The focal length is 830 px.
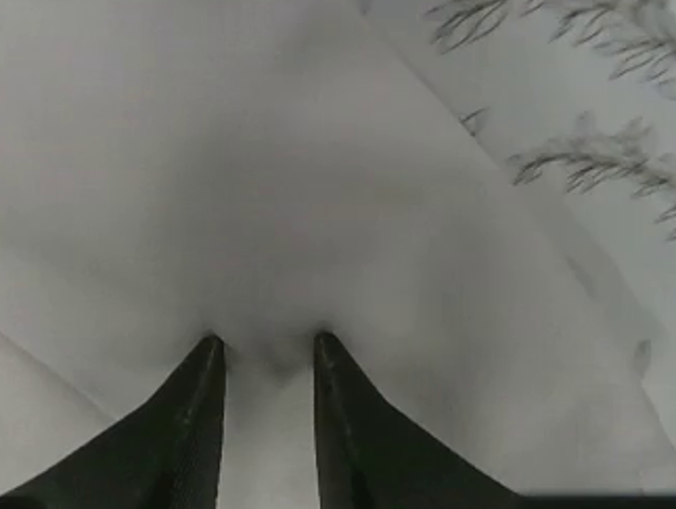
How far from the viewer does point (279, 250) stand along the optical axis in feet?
0.466

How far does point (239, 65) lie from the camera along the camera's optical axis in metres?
0.124

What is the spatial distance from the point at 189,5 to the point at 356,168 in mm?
37

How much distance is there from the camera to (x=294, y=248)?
0.466 feet

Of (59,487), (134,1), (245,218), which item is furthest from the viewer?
(245,218)

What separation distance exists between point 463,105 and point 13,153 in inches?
2.82

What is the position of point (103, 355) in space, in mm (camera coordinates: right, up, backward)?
(-43, -18, -149)

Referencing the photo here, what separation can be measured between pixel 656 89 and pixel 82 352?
0.107 meters

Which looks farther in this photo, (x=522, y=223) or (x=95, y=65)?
(x=522, y=223)

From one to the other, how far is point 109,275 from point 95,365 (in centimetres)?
2.0

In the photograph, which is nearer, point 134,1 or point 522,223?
point 134,1

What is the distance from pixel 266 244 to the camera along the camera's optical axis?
5.57 inches

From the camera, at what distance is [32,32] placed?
11.8cm

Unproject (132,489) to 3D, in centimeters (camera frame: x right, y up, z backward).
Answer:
(-2.0, -2.3, -7.9)

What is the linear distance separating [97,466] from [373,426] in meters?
0.033

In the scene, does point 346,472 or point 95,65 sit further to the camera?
point 95,65

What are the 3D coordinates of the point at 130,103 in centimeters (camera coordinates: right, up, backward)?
(-3.2, 2.3, -12.6)

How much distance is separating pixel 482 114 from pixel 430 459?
0.062 metres

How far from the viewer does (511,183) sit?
5.46 inches

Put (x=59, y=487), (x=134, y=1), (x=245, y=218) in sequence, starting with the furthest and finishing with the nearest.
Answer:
(x=245, y=218)
(x=134, y=1)
(x=59, y=487)

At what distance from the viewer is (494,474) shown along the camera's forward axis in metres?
0.173

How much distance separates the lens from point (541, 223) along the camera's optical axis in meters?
0.143

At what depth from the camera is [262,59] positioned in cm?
12.4
